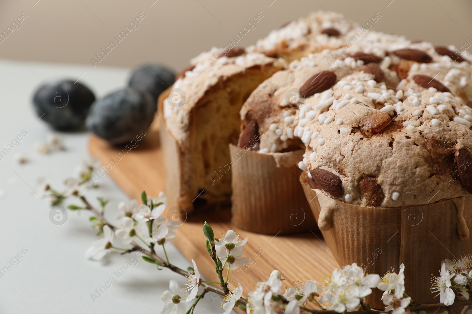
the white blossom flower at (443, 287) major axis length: 2.1 cm
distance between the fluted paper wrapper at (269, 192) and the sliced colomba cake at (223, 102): 7.1 cm
